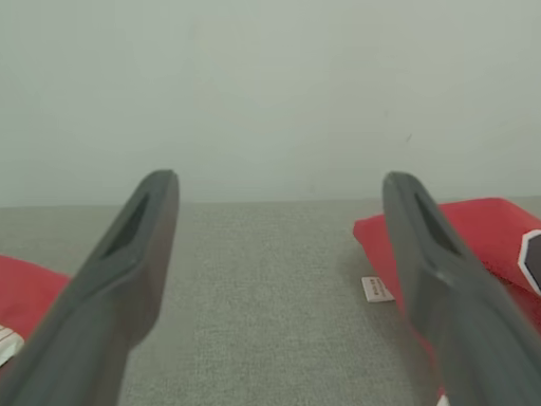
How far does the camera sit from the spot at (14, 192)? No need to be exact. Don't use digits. Sixty-three centimetres.
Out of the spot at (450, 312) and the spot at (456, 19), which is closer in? The spot at (450, 312).
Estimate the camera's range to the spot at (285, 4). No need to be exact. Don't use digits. Fifty-eight centimetres.
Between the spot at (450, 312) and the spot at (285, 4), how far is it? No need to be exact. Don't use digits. Fifty-five centimetres.
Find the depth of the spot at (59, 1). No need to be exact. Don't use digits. Fifty-five centimetres.
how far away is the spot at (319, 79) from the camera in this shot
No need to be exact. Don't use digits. Sixty-two centimetres.
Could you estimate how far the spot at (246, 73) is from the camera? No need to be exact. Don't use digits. Sixty-one centimetres.
